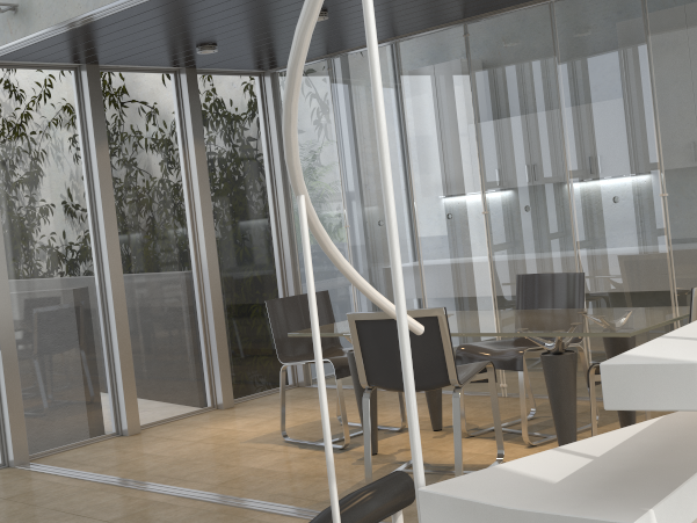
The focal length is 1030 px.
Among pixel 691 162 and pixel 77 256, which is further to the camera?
pixel 77 256

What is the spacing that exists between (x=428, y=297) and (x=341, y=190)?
114 centimetres

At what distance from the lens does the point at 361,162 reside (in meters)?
8.07

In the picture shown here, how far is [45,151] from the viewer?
23.4ft

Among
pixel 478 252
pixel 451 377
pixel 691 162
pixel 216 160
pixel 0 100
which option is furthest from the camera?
pixel 216 160

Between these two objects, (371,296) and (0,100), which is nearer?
(371,296)

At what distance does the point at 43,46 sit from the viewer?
21.2 ft

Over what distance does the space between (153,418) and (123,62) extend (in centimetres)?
265

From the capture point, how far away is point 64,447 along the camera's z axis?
23.4ft

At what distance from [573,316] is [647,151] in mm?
1460

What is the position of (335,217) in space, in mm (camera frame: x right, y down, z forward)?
(-105, -357, 8304)

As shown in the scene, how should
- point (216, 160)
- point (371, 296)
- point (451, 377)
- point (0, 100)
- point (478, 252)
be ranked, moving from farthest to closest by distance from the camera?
point (216, 160) > point (478, 252) > point (0, 100) > point (451, 377) > point (371, 296)

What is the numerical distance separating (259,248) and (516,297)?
2.73 m

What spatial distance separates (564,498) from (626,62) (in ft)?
18.1

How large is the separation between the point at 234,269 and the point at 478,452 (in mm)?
3195

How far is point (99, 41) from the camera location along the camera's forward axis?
6497 mm

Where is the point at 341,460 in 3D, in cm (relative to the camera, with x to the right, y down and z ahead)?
(-4, 116, 600)

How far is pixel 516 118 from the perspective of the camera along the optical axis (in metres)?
7.10

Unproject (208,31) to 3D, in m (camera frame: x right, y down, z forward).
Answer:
(-0.91, -1.49, 6.61)

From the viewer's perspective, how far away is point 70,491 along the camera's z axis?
19.5 ft

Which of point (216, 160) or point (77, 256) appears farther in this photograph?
point (216, 160)

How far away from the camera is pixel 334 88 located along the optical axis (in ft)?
26.8

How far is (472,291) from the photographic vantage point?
749 centimetres
